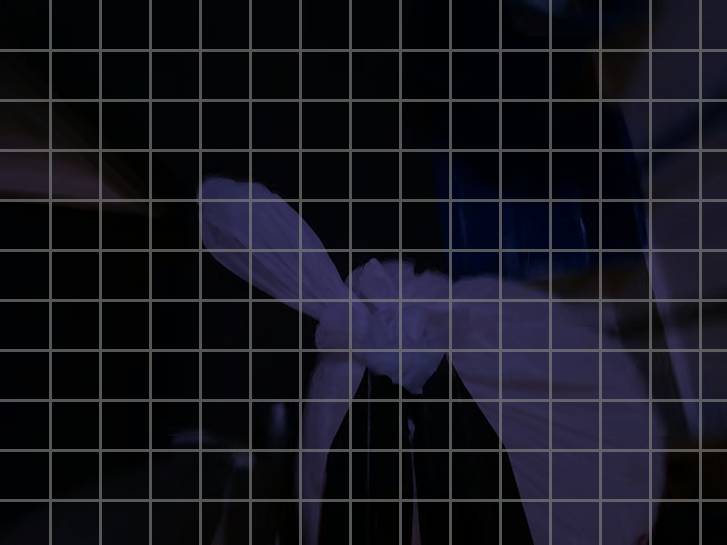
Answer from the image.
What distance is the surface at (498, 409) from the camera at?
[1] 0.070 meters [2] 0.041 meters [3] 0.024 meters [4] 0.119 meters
[4] 0.119 meters
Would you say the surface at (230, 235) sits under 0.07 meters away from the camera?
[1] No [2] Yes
[1] No
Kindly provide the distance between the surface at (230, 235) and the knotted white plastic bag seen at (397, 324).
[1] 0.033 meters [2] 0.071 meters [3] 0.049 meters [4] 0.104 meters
[3] 0.049 meters
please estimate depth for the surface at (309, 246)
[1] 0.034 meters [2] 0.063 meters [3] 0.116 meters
[3] 0.116 meters
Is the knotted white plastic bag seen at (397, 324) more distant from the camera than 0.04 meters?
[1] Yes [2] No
[1] Yes
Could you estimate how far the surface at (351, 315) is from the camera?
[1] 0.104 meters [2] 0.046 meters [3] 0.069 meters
[1] 0.104 meters
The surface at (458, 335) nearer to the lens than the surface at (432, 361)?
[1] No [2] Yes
[1] No
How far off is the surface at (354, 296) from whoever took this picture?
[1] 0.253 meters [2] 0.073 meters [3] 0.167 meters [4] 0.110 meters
[4] 0.110 meters
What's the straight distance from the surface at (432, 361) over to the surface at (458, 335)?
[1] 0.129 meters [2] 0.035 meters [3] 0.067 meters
[2] 0.035 meters
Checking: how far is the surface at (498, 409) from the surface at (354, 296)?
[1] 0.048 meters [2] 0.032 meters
[1] 0.048 meters
